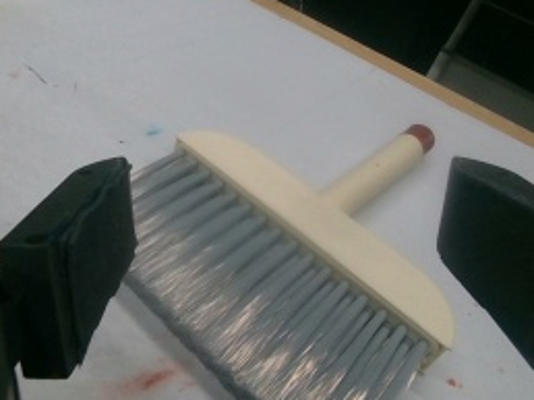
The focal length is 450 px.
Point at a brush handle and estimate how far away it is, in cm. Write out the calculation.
Position in the image: (363, 183)
Edges: (371, 156), (391, 182)
Span in pixels = √((391 - 371)² + (182 - 156)²) = 33 px
Physical span ≈ 2.0 cm
Distance from the camera = focal length · physical span / span in pixels = 450 · 2.0 / 33 = 27.3 cm
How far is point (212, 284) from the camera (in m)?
0.186
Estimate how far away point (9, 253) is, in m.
0.065
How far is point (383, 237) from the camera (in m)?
0.255
